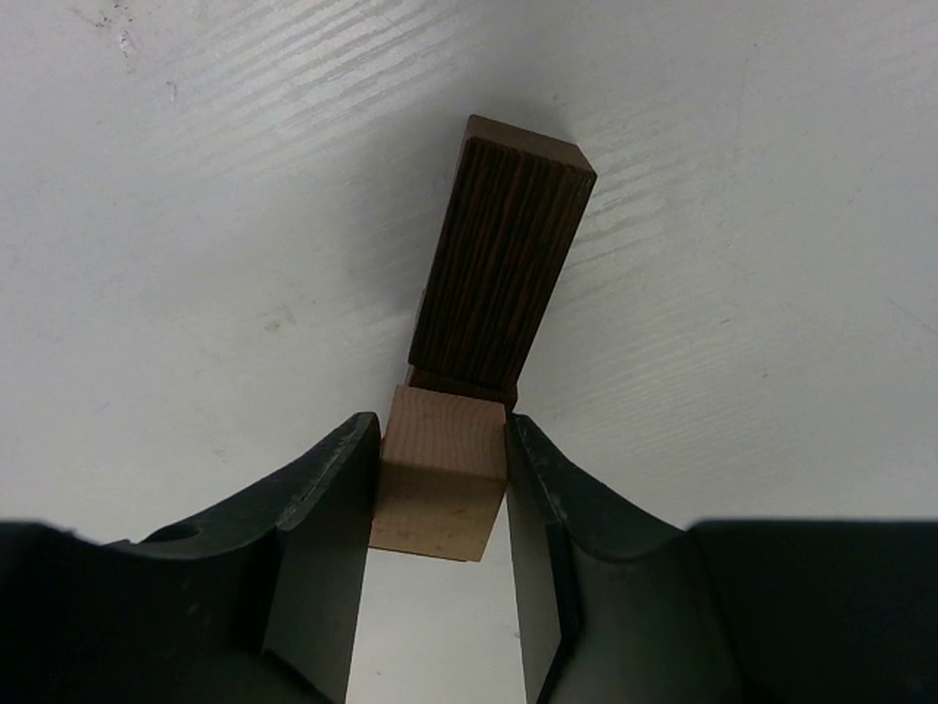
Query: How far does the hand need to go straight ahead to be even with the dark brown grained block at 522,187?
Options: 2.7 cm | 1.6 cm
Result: 2.7 cm
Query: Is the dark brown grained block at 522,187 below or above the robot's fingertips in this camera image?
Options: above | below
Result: above
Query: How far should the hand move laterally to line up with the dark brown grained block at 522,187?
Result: 1.8 cm right
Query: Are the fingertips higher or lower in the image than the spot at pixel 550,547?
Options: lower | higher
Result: higher
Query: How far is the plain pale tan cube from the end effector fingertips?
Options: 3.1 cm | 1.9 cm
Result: 1.9 cm
